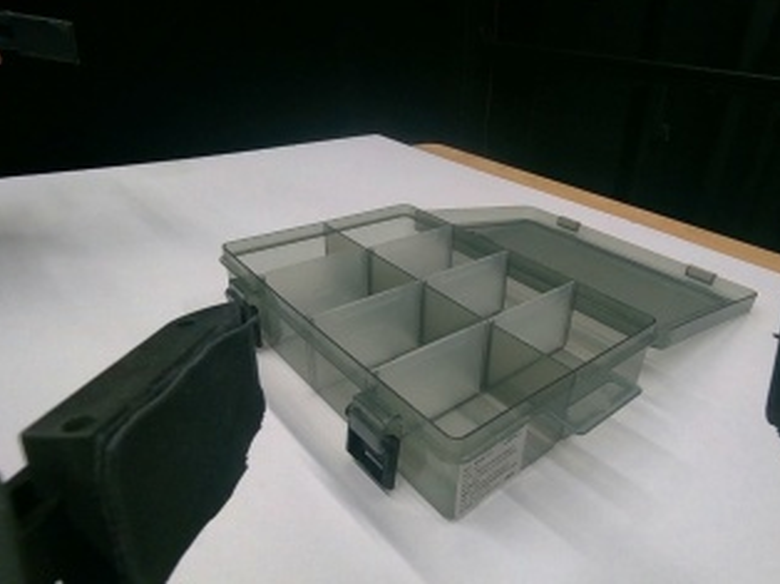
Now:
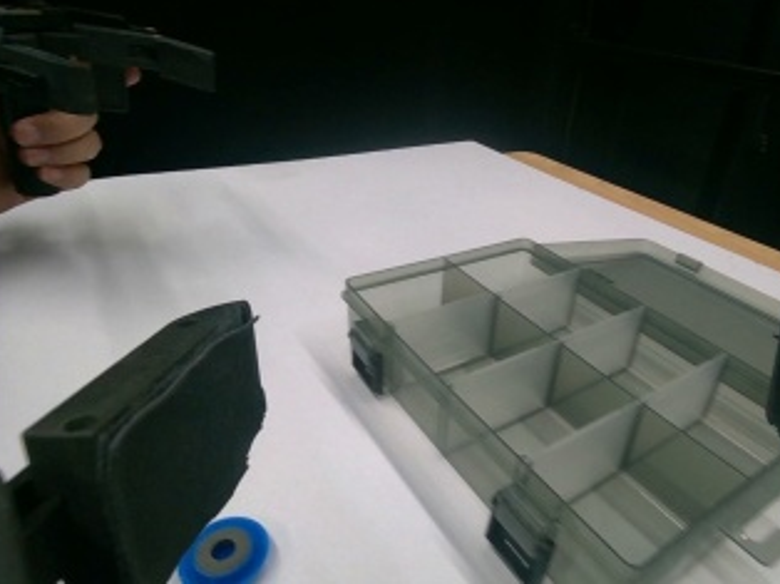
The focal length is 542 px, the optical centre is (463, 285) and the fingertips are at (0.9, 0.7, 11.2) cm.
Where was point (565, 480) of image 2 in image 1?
[421, 396]
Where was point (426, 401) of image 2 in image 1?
[295, 342]
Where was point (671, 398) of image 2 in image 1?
[524, 322]
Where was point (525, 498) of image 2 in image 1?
[372, 402]
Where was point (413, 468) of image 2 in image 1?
[287, 406]
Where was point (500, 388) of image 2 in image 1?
[367, 327]
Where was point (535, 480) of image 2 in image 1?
[383, 389]
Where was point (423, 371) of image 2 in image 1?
[290, 313]
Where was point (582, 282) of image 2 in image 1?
[457, 238]
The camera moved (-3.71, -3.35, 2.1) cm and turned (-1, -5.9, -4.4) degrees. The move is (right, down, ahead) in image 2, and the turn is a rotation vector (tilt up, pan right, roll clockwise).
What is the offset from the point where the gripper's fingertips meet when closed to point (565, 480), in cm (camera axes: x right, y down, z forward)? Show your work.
Same point in image 1: (421, 396)
Lens distortion: small
Corrected for the turn = (421, 396) rotated by (1, 5.9, 4.4) degrees = (469, 384)
Disparity in x = 469 - 565 = -96 px
Pixels from centre = 469 - 463 = 6 px
Depth = (focal length * move right - pixels from centre * move ahead) / disparity = (542 * (-3.71) - 6 * 2.1) / (-96) = (-2010.82 - 12.6) / (-96) = -2023.42 / (-96) = 21.1 cm
Right of the camera = (x - centre x) * depth / focal length = (565 - 463) * 21.1 / 542 = 4.0 cm
Down from the camera = (y - centre y) * depth / focal length = (480 - 285) * 21.1 / 542 = 7.6 cm
From the fingertips = (right, down, depth) - fingertips = (4.0, 7.6, 21.1) - (0.9, 0.7, 11.2) = (3.1, 6.9, 9.9) cm
If I closed now, would that point be between the fingertips? no
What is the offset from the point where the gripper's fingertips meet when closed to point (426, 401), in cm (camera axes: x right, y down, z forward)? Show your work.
Same point in image 1: (295, 342)
Lens distortion: small
Corrected for the turn = (295, 342) rotated by (1, 5.9, 4.4) degrees = (351, 321)
Disparity in y = 321 - 401 = -80 px
Pixels from centre = 321 - 285 = 36 px
Depth = (focal length * move down - pixels from centre * move ahead) / disparity = (542 * (-3.35) - 36 * 2.1) / (-80) = (-1815.7 - 75.6) / (-80) = -1891.3 / (-80) = 23.6 cm
Right of the camera = (x - centre x) * depth / focal length = (426 - 463) * 23.6 / 542 = -1.6 cm
Down from the camera = (y - centre y) * depth / focal length = (401 - 285) * 23.6 / 542 = 5.1 cm
From the fingertips = (right, down, depth) - fingertips = (-1.6, 5.1, 23.6) - (0.9, 0.7, 11.2) = (-2.5, 4.4, 12.4) cm
If I closed now, would that point be between the fingertips? no
